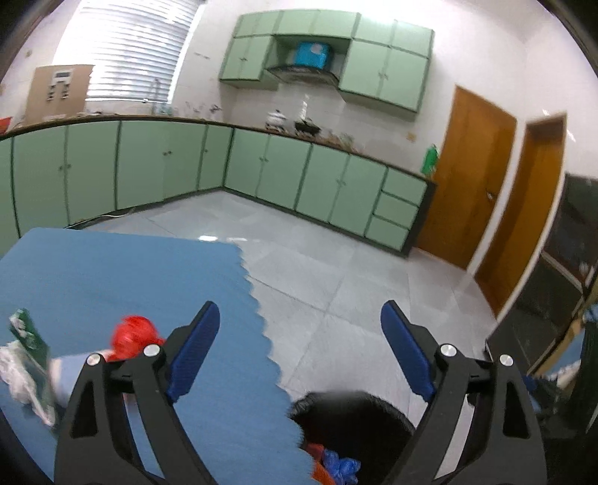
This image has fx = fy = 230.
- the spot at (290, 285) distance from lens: 1.2 m
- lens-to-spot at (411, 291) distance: 1.5 m
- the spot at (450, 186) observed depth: 2.1 m
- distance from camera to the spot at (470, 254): 2.2 m
